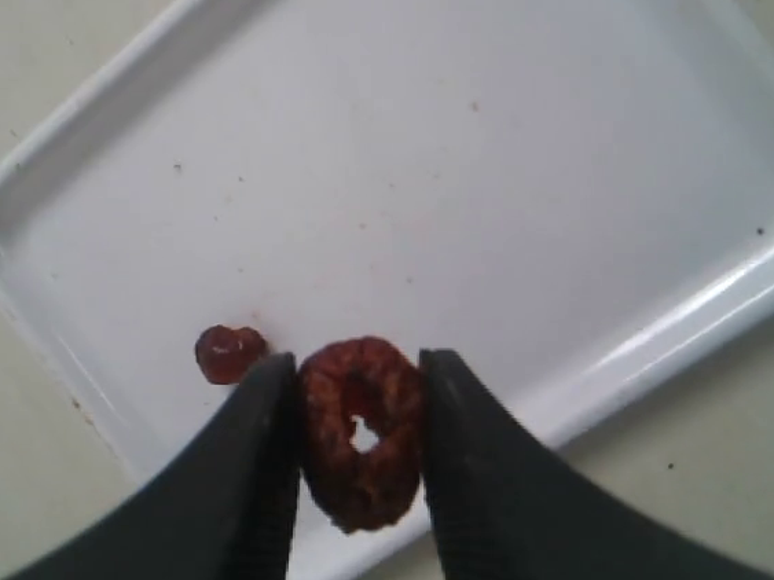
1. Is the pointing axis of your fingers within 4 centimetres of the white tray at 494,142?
no
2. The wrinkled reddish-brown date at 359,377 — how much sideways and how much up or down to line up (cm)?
Getting the TCP in line with the wrinkled reddish-brown date at 359,377 takes 0.0 centimetres right and 1.0 centimetres up.
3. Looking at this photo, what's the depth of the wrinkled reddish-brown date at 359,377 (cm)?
The wrinkled reddish-brown date at 359,377 appears at a camera distance of 11.0 centimetres.
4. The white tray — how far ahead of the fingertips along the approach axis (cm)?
Depth-wise, along the approach, the white tray lies in front of the fingers by 11.6 centimetres.
